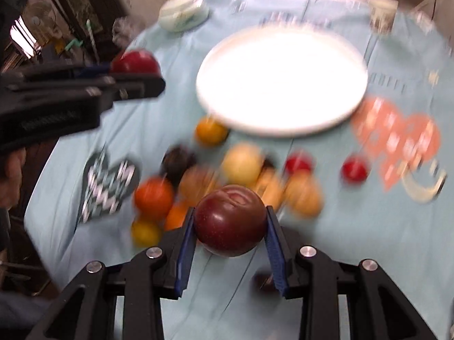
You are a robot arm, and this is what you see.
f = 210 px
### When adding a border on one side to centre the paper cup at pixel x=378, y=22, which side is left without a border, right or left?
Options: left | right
left

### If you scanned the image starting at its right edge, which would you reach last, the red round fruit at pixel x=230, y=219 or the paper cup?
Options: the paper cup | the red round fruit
the red round fruit

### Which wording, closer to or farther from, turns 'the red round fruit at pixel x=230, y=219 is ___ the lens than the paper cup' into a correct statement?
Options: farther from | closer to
closer to

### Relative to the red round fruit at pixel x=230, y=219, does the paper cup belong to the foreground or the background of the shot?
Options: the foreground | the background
the background

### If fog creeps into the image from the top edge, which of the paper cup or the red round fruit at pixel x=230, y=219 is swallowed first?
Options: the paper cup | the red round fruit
the paper cup

